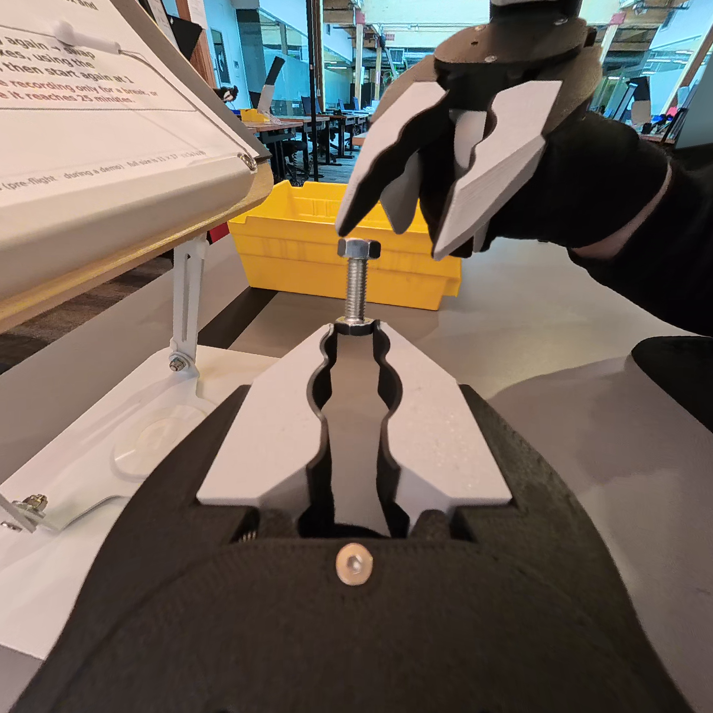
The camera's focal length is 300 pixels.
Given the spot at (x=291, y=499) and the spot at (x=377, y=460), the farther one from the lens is the spot at (x=377, y=460).
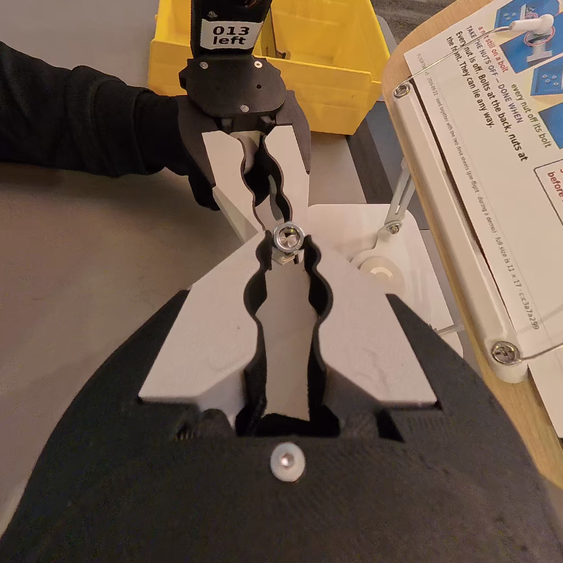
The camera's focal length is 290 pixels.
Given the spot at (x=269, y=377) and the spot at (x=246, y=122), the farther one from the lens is the spot at (x=269, y=377).
